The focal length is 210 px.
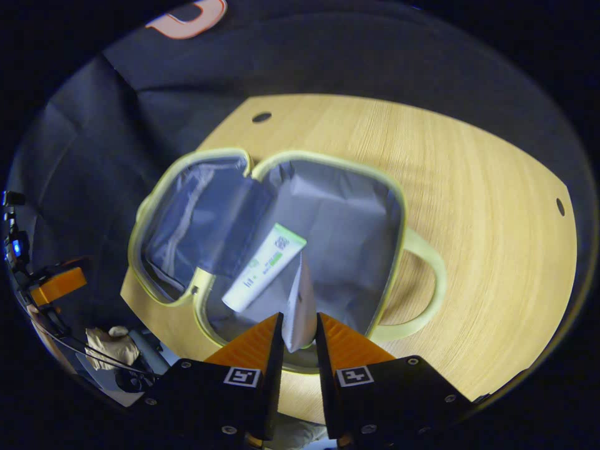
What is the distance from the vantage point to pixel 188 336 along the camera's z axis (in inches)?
12.07

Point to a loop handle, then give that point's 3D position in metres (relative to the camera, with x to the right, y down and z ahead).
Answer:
[425, 281], at (0.188, 0.094, 0.246)

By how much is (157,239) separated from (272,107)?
49.1cm

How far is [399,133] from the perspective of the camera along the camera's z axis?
1.155 feet

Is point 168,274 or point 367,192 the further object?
point 168,274

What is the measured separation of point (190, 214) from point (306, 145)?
28.5 cm

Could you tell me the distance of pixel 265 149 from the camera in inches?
16.66

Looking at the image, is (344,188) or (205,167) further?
(205,167)

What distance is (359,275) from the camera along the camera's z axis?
263 mm

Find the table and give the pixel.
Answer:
(487, 187)

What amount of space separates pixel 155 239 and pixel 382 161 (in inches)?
19.27

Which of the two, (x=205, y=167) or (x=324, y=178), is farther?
(x=205, y=167)

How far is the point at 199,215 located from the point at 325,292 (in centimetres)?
26.3

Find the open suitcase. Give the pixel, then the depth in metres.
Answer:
[331, 205], 0.315 metres

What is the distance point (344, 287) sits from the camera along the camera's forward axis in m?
0.262

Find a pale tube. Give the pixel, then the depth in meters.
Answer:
[300,306], 0.110 meters

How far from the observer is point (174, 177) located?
0.376m

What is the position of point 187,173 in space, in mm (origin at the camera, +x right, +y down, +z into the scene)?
(-248, -132, 383)

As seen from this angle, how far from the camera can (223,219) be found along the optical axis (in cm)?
28.0

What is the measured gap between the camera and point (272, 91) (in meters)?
0.464

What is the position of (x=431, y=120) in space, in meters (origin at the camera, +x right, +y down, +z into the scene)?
(0.320, -0.290, 0.344)
